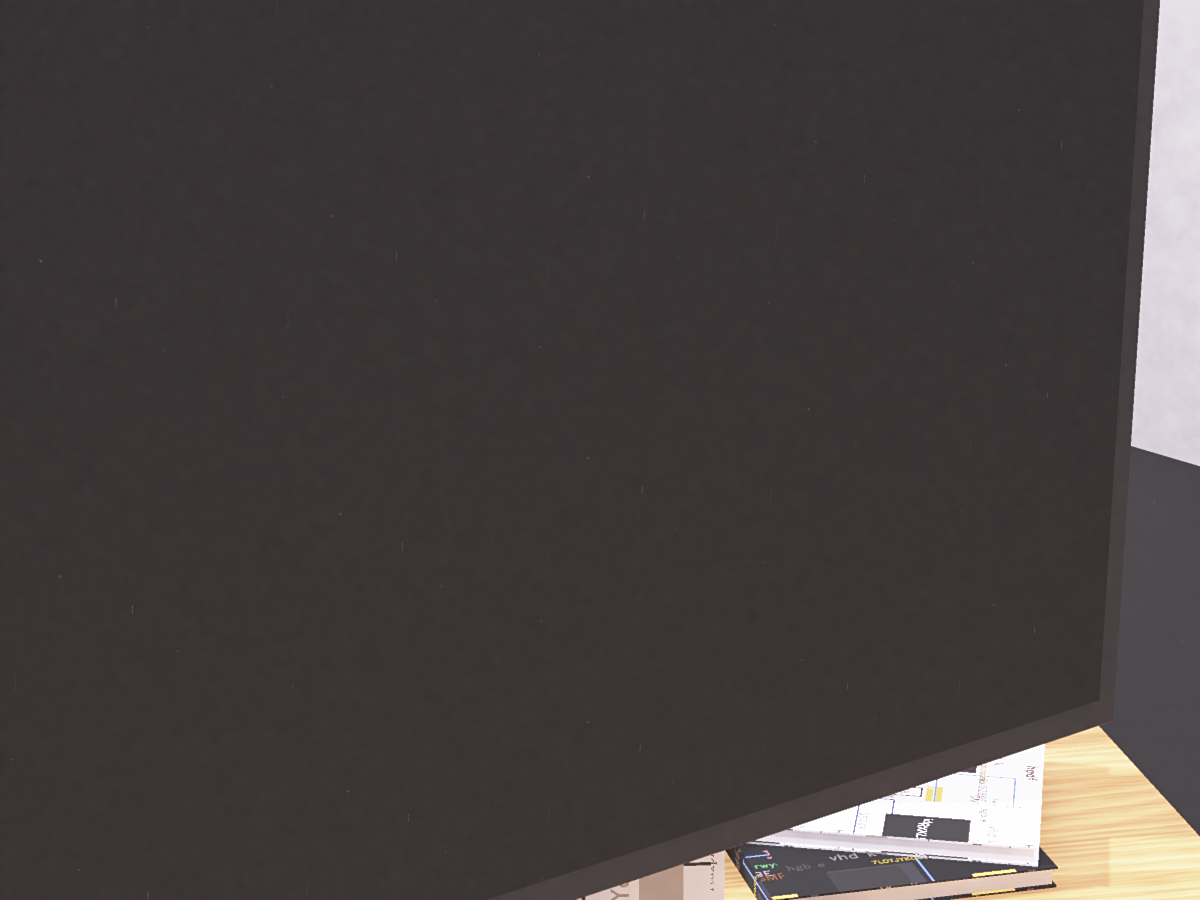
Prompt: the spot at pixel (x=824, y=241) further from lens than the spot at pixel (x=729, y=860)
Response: Nope

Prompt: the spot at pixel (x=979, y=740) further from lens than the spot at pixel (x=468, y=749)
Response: Yep

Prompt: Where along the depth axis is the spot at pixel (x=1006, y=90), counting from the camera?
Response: 96.2 centimetres

